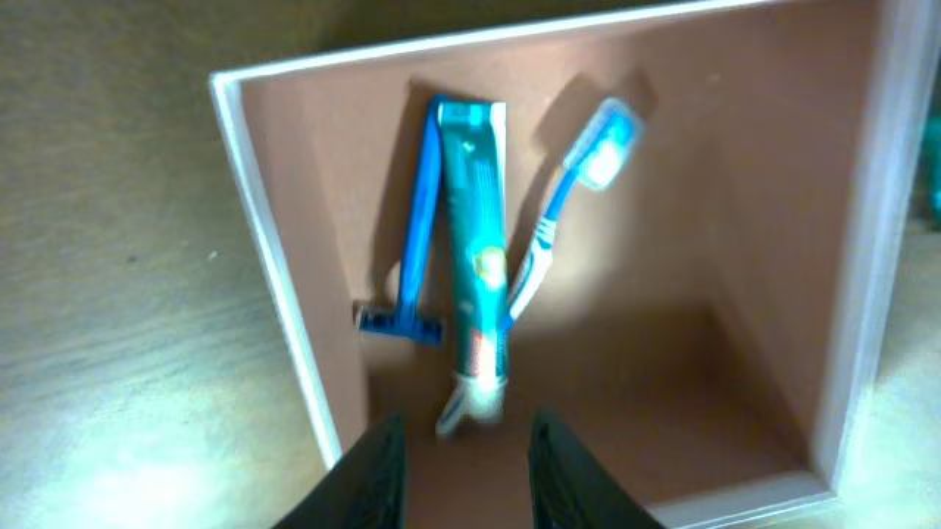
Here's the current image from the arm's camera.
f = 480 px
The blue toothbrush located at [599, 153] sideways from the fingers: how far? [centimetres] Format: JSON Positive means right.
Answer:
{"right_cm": 6.0}
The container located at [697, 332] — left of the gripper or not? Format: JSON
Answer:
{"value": false}
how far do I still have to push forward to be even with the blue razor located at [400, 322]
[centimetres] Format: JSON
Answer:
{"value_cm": 12.9}
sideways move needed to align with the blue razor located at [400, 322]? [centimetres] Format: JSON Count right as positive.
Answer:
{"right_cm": -3.4}
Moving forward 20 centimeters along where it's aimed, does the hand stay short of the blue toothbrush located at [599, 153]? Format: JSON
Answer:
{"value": false}
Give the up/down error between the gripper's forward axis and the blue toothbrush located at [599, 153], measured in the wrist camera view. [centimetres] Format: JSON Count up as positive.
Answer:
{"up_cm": 2.1}
